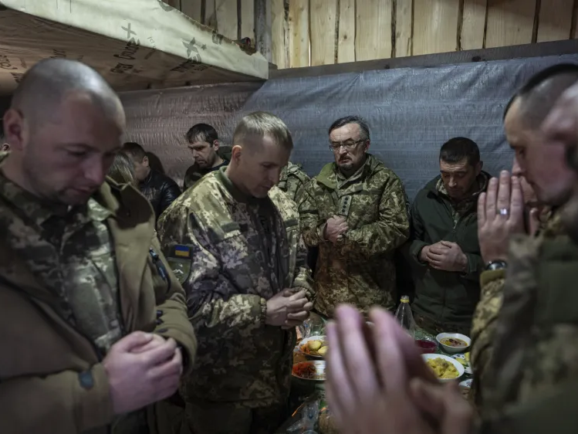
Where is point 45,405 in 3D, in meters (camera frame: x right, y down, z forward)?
(-0.60, 0.47, 1.05)

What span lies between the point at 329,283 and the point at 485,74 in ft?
7.07

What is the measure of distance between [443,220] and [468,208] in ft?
0.67

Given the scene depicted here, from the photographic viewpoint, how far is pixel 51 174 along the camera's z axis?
1165 mm

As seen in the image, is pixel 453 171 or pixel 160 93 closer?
pixel 453 171

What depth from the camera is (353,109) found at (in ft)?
12.4

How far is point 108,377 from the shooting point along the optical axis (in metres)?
1.15

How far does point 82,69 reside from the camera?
1158 millimetres

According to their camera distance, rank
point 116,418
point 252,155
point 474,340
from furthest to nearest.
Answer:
point 252,155
point 116,418
point 474,340

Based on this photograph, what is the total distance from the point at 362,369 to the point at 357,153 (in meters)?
2.85

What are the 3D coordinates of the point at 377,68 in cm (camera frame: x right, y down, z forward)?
(83, -138, 369)

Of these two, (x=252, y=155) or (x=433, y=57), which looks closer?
(x=252, y=155)

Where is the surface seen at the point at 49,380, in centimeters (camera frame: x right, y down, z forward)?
(-61, 42, 108)

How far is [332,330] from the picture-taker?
0.76 meters

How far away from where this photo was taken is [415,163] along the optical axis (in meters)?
3.58

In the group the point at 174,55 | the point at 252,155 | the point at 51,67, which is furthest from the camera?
the point at 174,55

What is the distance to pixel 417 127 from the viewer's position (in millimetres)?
3529

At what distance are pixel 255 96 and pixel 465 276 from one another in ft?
9.40

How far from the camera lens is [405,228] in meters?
3.16

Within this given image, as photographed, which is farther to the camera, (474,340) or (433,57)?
(433,57)

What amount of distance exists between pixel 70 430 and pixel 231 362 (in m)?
0.90

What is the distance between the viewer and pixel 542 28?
132 inches

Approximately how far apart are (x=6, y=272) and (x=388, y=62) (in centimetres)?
340
